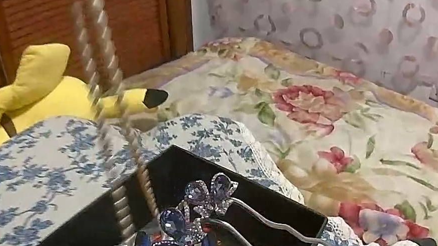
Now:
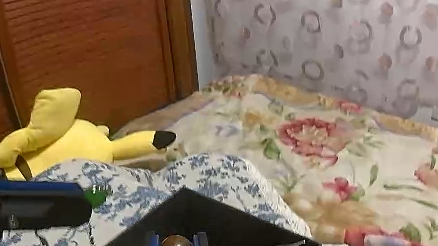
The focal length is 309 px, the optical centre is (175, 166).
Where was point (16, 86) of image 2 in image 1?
[4, 42]
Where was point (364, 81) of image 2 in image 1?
[364, 53]
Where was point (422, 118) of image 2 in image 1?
[420, 95]
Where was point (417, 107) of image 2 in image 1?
[417, 84]
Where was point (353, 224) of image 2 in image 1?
[349, 197]
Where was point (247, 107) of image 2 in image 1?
[243, 70]
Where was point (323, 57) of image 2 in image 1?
[323, 26]
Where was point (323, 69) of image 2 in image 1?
[322, 38]
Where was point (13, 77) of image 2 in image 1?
[1, 33]
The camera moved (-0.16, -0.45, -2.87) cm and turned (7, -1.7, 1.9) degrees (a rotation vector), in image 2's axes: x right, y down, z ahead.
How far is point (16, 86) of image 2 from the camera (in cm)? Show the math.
Same point in image 1: (4, 42)
Lens distortion: too large to triangulate
Depth ≈ 79.8 cm
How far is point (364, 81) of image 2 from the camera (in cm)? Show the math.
Same point in image 1: (364, 53)
Lens distortion: too large to triangulate
Depth ≈ 161.2 cm
